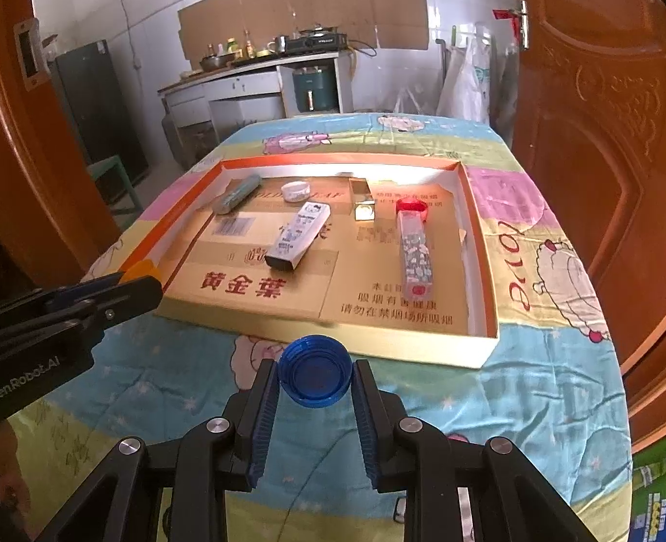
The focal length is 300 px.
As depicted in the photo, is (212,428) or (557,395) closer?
(212,428)

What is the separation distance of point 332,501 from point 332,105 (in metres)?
1.815

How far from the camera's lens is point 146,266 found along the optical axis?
6.05 inches

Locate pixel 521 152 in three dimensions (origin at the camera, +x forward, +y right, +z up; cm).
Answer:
(79.5, 62.4, 40.0)

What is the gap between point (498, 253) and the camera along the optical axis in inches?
9.26

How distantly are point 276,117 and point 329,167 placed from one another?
5.821ft

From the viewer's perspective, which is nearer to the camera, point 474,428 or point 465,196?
point 474,428

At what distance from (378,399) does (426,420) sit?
0.076 metres

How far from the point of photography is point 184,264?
0.853 ft

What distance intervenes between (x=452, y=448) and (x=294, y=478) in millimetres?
100

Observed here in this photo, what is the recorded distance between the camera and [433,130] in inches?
18.68

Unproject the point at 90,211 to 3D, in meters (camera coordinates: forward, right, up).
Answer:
(0.282, -0.304, 0.082)

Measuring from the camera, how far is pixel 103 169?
3.736ft

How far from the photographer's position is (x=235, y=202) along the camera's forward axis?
0.307m

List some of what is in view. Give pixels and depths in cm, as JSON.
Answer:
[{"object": "blue cap", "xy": [314, 376], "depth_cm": 11.6}]

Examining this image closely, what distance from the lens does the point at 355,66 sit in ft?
5.332

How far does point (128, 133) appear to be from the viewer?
2.054 m

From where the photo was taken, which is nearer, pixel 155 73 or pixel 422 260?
pixel 422 260
